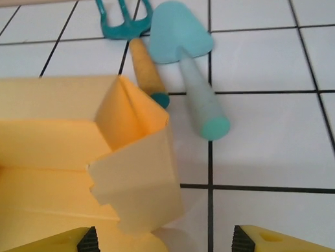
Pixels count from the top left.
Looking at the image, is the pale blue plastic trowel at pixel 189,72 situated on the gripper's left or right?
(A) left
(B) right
(B)
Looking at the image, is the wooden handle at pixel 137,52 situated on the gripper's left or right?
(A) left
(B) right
(A)
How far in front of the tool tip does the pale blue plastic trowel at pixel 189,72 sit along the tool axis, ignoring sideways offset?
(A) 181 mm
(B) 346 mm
(A)
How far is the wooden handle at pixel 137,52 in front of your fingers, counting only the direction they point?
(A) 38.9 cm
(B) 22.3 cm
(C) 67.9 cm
(B)
